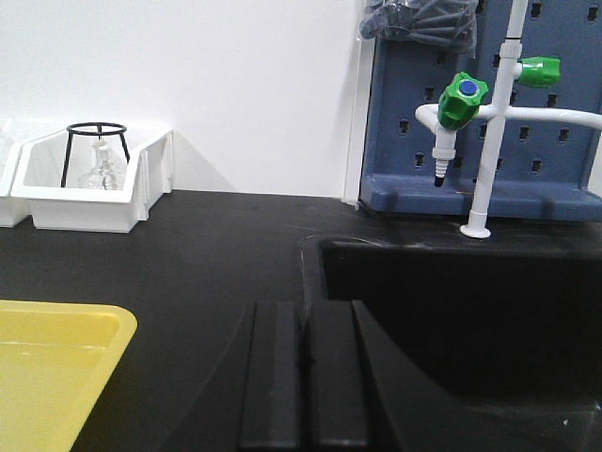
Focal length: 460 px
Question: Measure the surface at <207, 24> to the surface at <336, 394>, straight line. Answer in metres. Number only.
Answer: 0.770

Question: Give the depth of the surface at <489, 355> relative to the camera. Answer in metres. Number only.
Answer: 0.727

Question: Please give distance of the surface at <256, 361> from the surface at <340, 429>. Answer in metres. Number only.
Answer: 0.022

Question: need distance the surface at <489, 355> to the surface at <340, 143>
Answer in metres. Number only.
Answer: 0.425

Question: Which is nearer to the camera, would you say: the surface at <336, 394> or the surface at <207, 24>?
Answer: surface at <336, 394>

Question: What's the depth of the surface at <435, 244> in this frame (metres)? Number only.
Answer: 0.663

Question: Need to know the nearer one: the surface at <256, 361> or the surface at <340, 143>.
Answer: surface at <256, 361>

